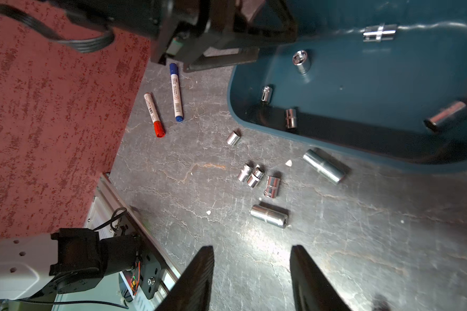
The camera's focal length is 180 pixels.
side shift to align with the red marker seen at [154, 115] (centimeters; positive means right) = -22.7
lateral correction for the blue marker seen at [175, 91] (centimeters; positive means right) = -16.5
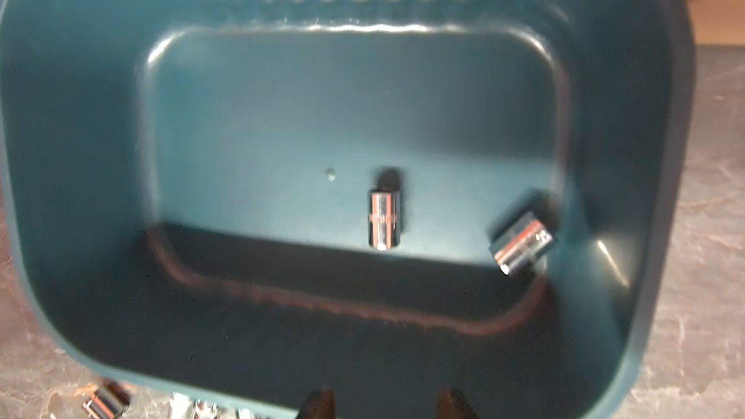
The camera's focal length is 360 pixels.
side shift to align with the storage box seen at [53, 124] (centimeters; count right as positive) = -14.9
